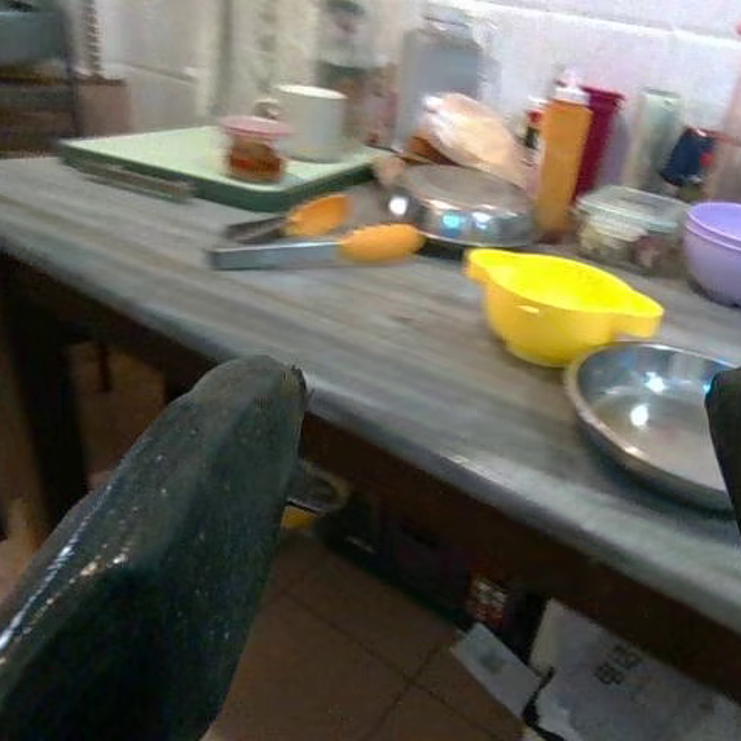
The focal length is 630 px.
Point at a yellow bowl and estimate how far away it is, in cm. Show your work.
Location: (553, 307)
Edge pixels: (485, 303), (660, 323)
Apparent span = √((660 - 485)² + (323 - 303)²) = 176 px
Actual span ≈ 12.2 cm
Distance from the camera = focal length · actual span / apparent span = 630 · 12.2 / 176 = 43.7 cm
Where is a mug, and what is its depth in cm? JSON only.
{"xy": [314, 111], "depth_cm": 79.8}
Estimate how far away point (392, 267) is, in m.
0.579
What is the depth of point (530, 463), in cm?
34.5
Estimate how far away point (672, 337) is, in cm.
53.6
